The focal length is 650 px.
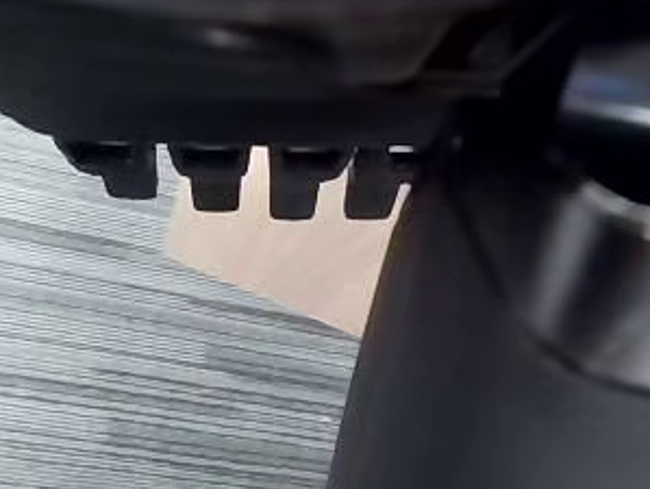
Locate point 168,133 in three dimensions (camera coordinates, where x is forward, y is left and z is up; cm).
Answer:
(7.4, 1.8, 1.3)

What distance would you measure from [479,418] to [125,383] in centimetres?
52.1

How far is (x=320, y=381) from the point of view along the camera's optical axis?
0.587 meters

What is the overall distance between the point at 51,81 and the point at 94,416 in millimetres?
507

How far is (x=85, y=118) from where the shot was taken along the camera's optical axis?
2.73 inches

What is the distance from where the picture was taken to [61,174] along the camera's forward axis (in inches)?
22.50

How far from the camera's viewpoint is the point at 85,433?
0.505 m

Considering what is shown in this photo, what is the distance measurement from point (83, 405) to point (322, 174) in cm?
48.1

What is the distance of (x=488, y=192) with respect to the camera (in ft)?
0.176

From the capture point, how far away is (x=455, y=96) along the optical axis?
0.062 meters

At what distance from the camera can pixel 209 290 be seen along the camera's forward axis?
1.906 ft

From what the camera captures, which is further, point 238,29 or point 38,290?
point 38,290

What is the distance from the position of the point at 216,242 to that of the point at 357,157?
0.391 meters

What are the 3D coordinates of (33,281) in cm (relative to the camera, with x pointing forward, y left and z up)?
(53.2, 24.9, -3.1)

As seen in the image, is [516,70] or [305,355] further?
[305,355]

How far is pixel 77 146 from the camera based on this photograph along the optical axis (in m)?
0.092

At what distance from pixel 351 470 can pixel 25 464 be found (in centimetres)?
50.0

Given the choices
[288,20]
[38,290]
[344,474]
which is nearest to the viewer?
[288,20]

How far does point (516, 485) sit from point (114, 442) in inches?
20.39

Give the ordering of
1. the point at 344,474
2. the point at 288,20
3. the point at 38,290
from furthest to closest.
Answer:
the point at 38,290
the point at 344,474
the point at 288,20

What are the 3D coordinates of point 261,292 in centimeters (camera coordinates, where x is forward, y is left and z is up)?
(53.6, 5.3, -4.1)

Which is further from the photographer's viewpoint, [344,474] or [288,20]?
[344,474]

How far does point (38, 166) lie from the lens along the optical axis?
566mm
